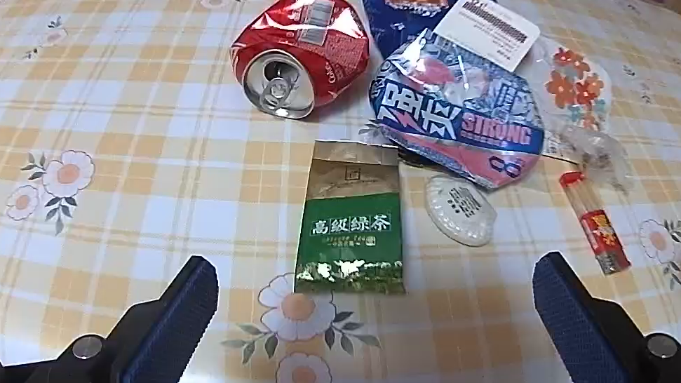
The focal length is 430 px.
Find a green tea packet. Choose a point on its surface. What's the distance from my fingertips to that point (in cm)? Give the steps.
Where the fingertips would meet: at (371, 250), depth ≈ 13.1 cm
Green tea packet: at (351, 226), depth ≈ 22.3 cm
Forward = object depth − fingertip depth = 22.3 − 13.1 = 9.2 cm
Right of the fingertips ≈ -1.1 cm
Down from the fingertips ≈ 1.2 cm
Distance = √(forward² + right² + down²) = √(9.2² + (-1.1)² + 1.2²) = 9.3 cm
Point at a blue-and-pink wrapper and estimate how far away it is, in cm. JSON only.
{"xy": [456, 114], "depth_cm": 28.6}
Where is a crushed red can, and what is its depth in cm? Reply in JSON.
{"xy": [299, 55], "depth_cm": 26.2}
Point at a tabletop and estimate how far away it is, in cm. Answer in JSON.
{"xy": [25, 107], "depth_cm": 25.6}
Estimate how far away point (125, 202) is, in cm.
22.7
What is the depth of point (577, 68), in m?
0.352
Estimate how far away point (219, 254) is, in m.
0.218
